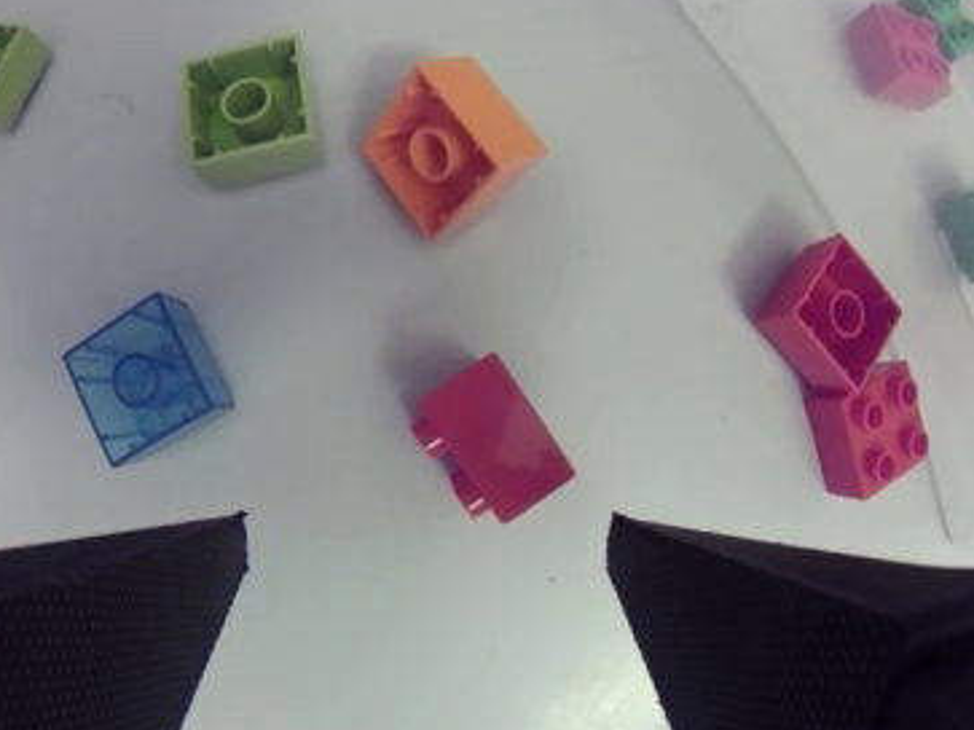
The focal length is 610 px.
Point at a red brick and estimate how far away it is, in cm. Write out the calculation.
Position in the image: (495, 433)
Edges: (445, 378), (530, 506)
Size in the image = √((530 − 445)² + (506 − 378)²) = 154 px
Physical size ≈ 3.2 cm
Distance = focal length × physical size ÷ size in the image = 610 × 3.2 ÷ 154 = 12.7 cm
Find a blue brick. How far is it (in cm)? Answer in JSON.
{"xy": [148, 377], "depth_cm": 13.4}
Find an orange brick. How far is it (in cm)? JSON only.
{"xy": [452, 148], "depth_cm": 13.1}
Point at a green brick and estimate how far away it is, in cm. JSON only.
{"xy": [253, 108], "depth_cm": 14.5}
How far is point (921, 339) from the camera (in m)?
0.161
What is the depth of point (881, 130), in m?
0.163
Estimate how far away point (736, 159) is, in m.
0.161
